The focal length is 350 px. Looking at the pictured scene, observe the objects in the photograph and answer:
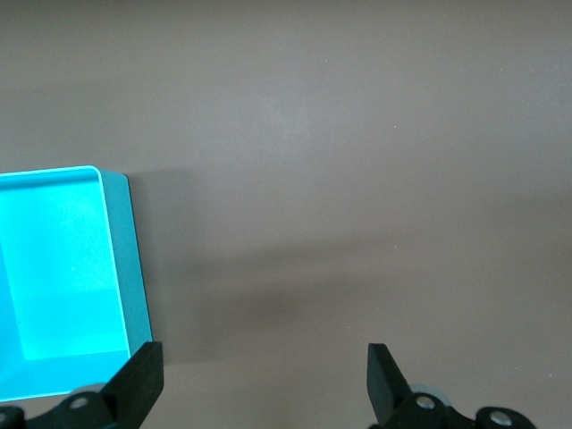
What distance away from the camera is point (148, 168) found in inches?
20.70

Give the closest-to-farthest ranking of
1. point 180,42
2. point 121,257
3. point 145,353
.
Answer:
point 145,353 → point 121,257 → point 180,42

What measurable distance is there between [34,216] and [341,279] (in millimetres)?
489

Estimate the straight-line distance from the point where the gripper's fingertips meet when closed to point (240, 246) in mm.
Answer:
388

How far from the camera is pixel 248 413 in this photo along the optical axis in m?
0.587

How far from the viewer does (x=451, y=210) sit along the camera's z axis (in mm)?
545

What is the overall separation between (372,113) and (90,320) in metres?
0.551

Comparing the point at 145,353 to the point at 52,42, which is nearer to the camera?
the point at 145,353

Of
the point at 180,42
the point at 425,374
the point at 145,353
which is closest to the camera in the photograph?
the point at 145,353

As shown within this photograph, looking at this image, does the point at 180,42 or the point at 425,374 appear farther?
the point at 425,374

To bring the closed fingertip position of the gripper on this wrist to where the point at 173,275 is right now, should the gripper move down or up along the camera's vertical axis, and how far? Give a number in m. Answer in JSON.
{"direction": "down", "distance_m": 0.029}

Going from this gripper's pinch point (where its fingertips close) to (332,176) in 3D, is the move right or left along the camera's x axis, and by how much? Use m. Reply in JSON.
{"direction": "right", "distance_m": 0.078}

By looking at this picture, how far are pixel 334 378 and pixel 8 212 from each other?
58.2cm

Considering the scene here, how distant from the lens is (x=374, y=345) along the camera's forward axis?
0.147 meters

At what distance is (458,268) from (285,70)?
413mm

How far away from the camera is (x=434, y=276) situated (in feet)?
1.837

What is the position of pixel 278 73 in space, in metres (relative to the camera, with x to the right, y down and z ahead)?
(-0.015, -0.213, 0.509)

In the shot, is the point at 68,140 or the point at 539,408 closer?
the point at 68,140

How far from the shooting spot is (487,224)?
0.550 meters

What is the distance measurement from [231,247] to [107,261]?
196 mm

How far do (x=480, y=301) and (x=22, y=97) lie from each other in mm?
779

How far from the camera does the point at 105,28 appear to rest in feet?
1.627

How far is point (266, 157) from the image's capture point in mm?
527

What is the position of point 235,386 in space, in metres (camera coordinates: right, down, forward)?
(-0.090, 0.283, 0.580)

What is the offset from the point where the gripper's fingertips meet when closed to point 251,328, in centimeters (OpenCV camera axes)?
(-5.1, 11.8, 40.2)

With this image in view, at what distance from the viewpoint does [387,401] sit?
11.8cm

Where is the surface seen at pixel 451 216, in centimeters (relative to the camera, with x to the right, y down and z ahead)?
(25.8, -0.3, 54.6)
